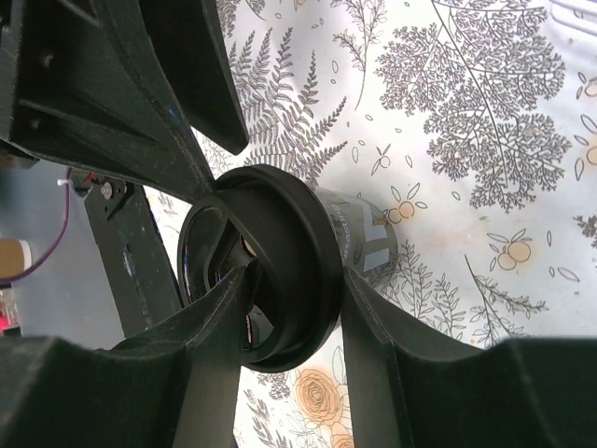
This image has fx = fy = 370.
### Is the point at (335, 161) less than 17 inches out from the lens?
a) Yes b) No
a) Yes

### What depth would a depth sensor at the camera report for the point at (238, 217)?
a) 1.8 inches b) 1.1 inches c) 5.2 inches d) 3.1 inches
c) 5.2 inches

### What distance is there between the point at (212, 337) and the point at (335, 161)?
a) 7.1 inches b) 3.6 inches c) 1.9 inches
a) 7.1 inches

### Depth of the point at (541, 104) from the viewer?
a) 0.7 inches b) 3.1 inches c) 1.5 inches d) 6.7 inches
d) 6.7 inches

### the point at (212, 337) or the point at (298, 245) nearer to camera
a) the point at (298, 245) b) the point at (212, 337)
b) the point at (212, 337)

